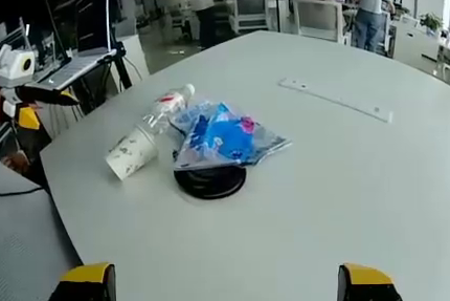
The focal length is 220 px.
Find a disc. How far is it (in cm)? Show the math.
Position in the image: (210, 181)
Edges: (180, 186), (245, 180)
Apparent span = √((245 − 180)² + (186 − 180)²) = 65 px
Actual span ≈ 9.6 cm
Depth = focal length × actual span ÷ apparent span = 220 × 9.6 ÷ 65 = 32.5 cm
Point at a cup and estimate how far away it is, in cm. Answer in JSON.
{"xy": [128, 151], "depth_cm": 33.6}
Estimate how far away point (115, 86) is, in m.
1.890
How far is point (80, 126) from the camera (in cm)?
55.3
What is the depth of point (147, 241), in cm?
27.4
